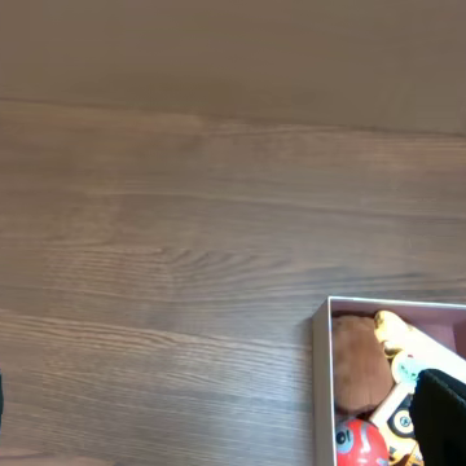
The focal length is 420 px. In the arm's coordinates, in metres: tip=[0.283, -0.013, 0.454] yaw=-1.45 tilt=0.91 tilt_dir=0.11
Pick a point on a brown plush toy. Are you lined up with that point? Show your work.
Brown plush toy: pixel (361, 374)
Where the gripper would land, going straight down: (204, 427)
Gap right in the picture ≈ 0.176 m
Gap up in the picture ≈ 0.052 m
Picture right, in the arm's axes = (cos(yaw), sin(yaw)) = (cos(-1.45), sin(-1.45)) = (0.121, -0.993)
Picture up, in the arm's axes = (-sin(yaw), cos(yaw)) = (0.993, 0.121)
Move = gap right × picture right + gap up × picture up = 0.176 × (0.121, -0.993) + 0.052 × (0.993, 0.121) = (0.073, -0.168) m
New position = tip + move = (0.283, -0.013) + (0.073, -0.168) = (0.356, -0.181) m
Length of the move = √(0.073² + (-0.168)²) = 0.183 m
Lined up (within 0.02 m)? 0.183 ≥ 0.02, so no
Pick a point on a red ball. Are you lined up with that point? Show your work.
Red ball: pixel (359, 440)
Where the gripper would land, going straight down: (204, 427)
Gap right in the picture ≈ 0.159 m
Gap up in the picture ≈ -0.014 m
Picture right, in the arm's axes = (cos(yaw), sin(yaw)) = (cos(-1.45), sin(-1.45)) = (0.121, -0.993)
Picture up, in the arm's axes = (-sin(yaw), cos(yaw)) = (0.993, 0.121)
Move = gap right × picture right + gap up × picture up = 0.159 × (0.121, -0.993) + (-0.014) × (0.993, 0.121) = (0.005, -0.160) m
New position = tip + move = (0.283, -0.013) + (0.005, -0.160) = (0.288, -0.173) m
Length of the move = √(0.005² + (-0.160)²) = 0.160 m
Lined up (within 0.02 m)? 0.160 ≥ 0.02, so no
